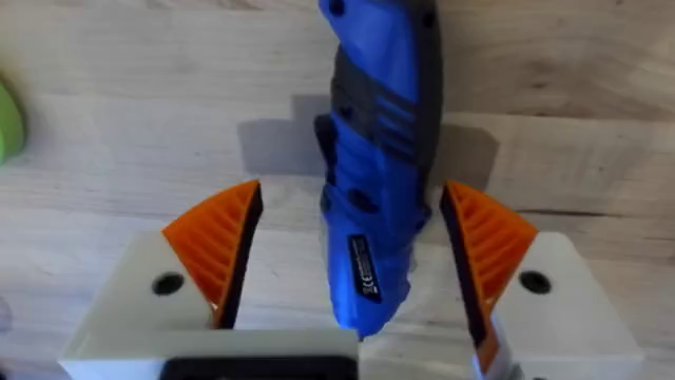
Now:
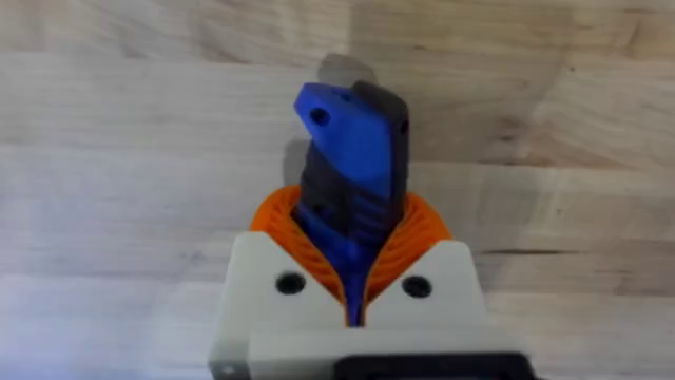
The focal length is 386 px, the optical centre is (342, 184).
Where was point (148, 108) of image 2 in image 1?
[172, 58]
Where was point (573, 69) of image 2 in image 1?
[619, 2]
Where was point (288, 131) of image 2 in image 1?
[300, 79]
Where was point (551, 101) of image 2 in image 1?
[592, 42]
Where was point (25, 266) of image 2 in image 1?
[84, 206]
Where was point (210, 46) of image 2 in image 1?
out of view
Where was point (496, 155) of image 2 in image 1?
[526, 105]
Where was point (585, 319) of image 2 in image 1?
[630, 289]
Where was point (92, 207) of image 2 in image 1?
[132, 154]
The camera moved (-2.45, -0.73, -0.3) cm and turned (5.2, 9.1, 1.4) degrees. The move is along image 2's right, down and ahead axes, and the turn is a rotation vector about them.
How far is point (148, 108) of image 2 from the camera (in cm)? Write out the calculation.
Same point in image 1: (172, 58)
Lens distortion: small
Without the rotation = (172, 58) rotated by (-5.2, -9.1, -1.4) degrees = (95, 92)
Parallax in x = 95 - 148 = -53 px
Pixels from centre = 95 - 342 = -247 px
Depth = (focal length × move right - pixels from centre × move ahead) / parallax = (386 × (-2.45) - (-247) × (-0.3)) / (-53) = (-945.7 - 74.1) / (-53) = -1019.8 / (-53) = 19.2 cm
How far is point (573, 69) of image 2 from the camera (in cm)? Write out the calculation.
Same point in image 1: (619, 2)
Lens distortion: small
Without the rotation = (619, 2) rotated by (-5.2, -9.1, -1.4) degrees = (524, 52)
Parallax in x = 524 - 573 = -49 px
Pixels from centre = 524 - 342 = 182 px
Depth = (focal length × move right - pixels from centre × move ahead) / parallax = (386 × (-2.45) - 182 × (-0.3)) / (-49) = (-945.7 - (-54.6)) / (-49) = -891.1 / (-49) = 18.2 cm
